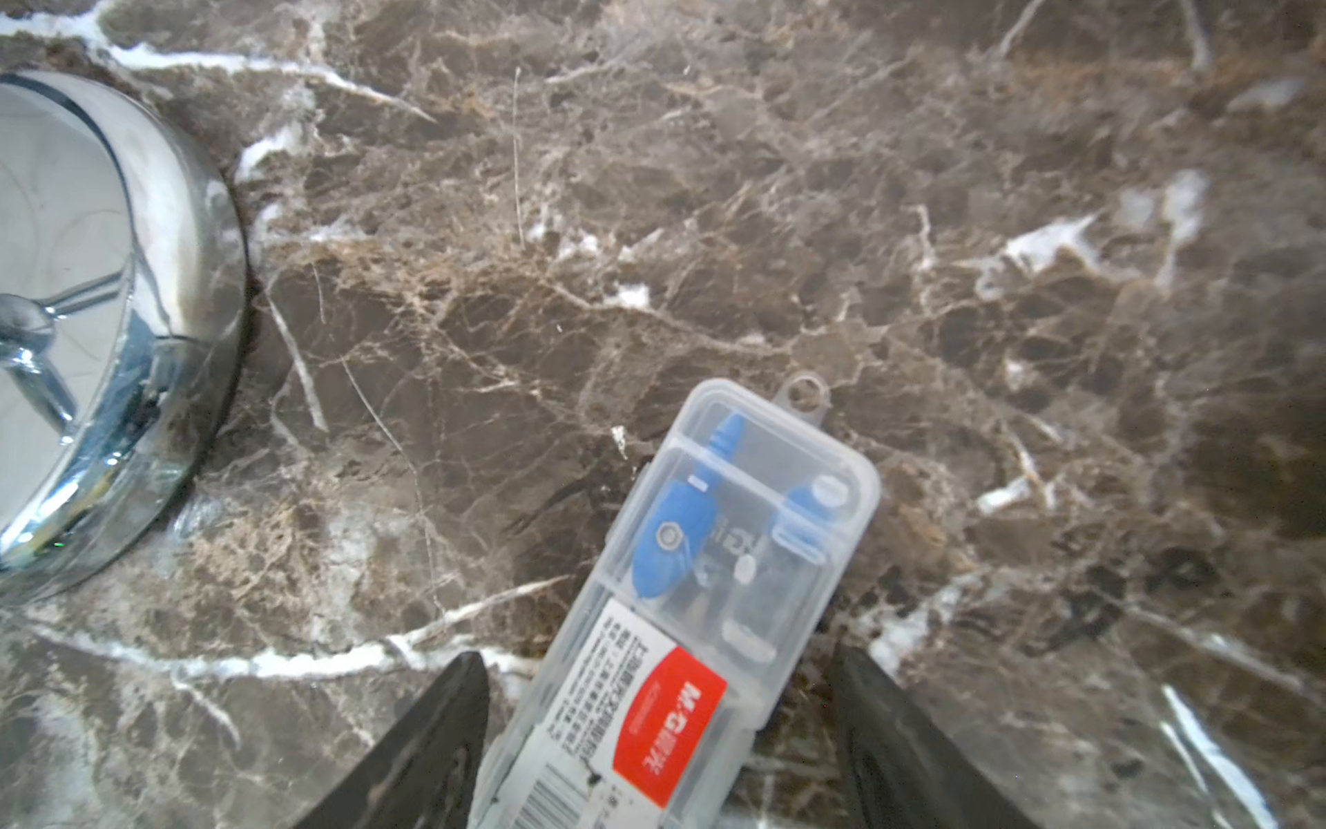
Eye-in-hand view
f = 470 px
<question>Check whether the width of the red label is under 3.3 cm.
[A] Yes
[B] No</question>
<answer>[A] Yes</answer>
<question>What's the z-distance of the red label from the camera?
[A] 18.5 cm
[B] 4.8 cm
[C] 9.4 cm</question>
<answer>[C] 9.4 cm</answer>
